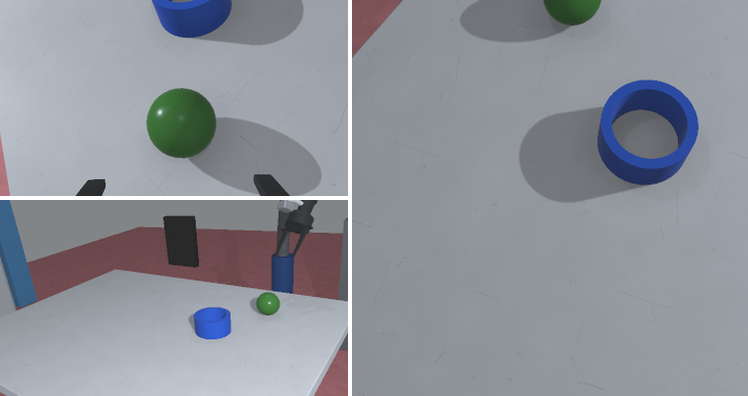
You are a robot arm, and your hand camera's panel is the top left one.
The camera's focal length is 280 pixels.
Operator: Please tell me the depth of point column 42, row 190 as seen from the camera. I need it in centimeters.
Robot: 30.3
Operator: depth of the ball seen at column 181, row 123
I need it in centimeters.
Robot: 23.1
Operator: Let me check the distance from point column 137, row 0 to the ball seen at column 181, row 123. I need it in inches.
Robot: 9.8
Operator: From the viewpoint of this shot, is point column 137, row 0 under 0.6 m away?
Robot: Yep.
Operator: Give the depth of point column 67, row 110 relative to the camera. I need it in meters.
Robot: 0.346
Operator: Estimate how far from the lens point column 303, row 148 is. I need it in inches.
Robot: 10.1
